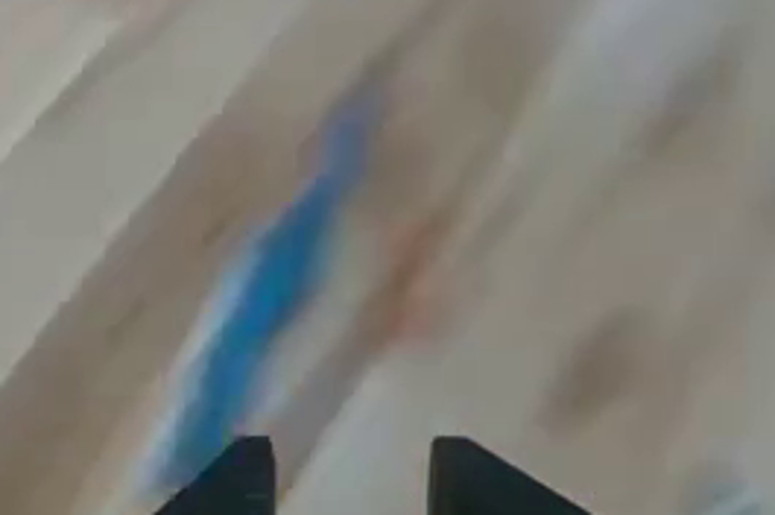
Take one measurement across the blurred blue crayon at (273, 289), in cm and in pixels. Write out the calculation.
Actual span ≈ 2.5 cm
Endpoints: (235, 271), (306, 305)
Apparent span = √((306 − 235)² + (305 − 271)²) = 79 px
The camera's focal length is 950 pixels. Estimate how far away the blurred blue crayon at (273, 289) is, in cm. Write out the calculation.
Distance from the camera = focal length × actual span / apparent span = 950 × 2.5 / 79 = 30.1 cm
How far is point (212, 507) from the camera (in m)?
0.084
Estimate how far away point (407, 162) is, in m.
0.323
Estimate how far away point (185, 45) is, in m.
0.321
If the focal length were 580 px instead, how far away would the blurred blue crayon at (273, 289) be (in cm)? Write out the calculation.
Distance from the camera = focal length × actual span / apparent span = 580 × 2.5 / 79 = 18.4 cm
